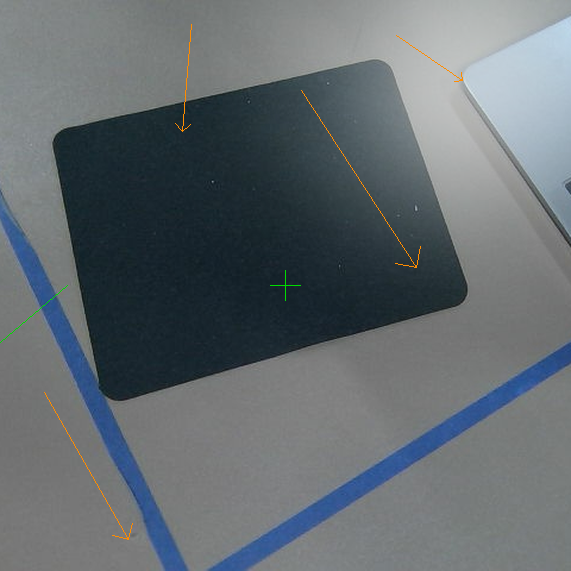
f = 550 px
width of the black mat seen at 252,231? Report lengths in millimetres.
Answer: 208
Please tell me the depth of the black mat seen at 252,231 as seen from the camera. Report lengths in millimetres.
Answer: 314
